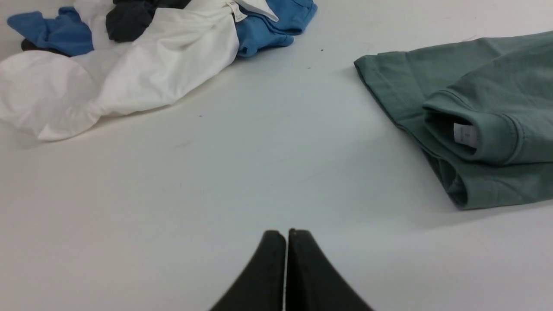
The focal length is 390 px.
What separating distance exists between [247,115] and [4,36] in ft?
1.63

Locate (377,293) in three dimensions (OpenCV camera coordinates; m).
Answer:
(0.059, 0.080, 0.235)

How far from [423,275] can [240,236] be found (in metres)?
0.12

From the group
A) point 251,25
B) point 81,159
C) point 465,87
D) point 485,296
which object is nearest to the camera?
point 485,296

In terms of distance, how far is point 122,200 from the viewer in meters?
0.32

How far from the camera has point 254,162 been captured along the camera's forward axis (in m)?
0.34

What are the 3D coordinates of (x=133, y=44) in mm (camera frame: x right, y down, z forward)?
(-160, -128, 433)

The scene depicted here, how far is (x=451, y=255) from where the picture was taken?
0.813 feet

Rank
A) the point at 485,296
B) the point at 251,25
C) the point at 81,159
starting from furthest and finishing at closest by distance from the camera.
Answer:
the point at 251,25 > the point at 81,159 > the point at 485,296

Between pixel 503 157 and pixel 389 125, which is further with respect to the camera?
pixel 389 125

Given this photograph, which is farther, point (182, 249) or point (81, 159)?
point (81, 159)

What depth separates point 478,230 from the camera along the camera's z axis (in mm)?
261

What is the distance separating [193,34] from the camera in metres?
0.45

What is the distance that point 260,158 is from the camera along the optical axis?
34.2cm

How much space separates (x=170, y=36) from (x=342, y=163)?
25.6cm

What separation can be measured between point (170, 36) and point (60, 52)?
0.621 feet

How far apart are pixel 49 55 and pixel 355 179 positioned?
39.0 cm

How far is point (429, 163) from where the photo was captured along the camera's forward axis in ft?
1.02

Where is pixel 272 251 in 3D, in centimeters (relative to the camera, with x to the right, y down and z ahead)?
(-0.1, 2.3, 9.8)

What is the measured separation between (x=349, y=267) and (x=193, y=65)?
29.9 centimetres

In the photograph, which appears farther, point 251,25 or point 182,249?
point 251,25

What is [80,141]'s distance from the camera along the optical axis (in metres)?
0.40

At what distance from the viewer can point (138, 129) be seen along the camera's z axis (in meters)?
0.40
